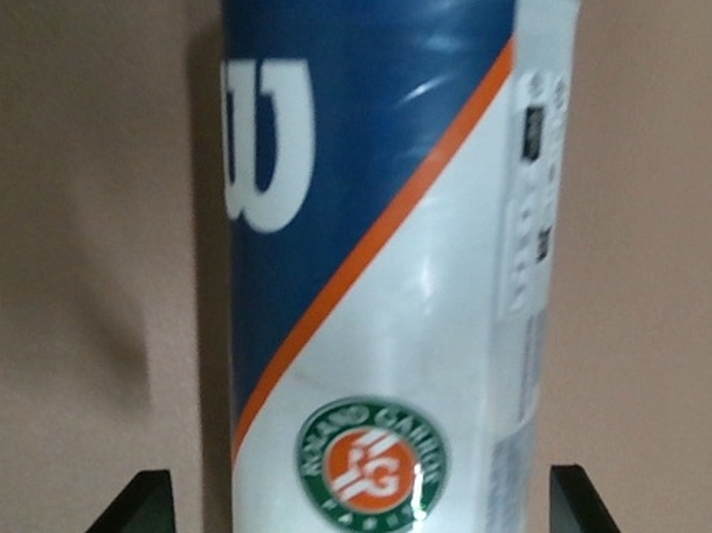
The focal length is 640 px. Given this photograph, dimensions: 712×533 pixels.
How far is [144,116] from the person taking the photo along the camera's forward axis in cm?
16.4

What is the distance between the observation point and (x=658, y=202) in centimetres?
20.4

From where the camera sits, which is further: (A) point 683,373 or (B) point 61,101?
(A) point 683,373

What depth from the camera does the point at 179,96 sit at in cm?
16.5

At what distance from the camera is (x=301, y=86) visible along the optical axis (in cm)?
12.0

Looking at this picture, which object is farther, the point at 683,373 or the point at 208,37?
the point at 683,373

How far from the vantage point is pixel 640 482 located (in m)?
0.237

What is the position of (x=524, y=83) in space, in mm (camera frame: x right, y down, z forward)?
(33, -36, 122)

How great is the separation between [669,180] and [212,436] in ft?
0.544

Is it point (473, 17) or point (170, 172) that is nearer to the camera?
point (473, 17)

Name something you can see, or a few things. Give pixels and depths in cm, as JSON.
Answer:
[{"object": "can", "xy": [387, 278], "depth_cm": 12.4}]

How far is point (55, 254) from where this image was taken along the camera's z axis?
0.166 m

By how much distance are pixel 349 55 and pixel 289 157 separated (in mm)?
23

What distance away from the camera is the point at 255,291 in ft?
0.449

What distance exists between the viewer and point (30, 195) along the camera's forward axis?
6.46 inches

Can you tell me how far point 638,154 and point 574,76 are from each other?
0.111ft

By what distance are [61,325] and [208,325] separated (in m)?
0.037

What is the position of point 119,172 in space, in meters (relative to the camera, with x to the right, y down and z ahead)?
(-0.060, -0.024, 0.166)
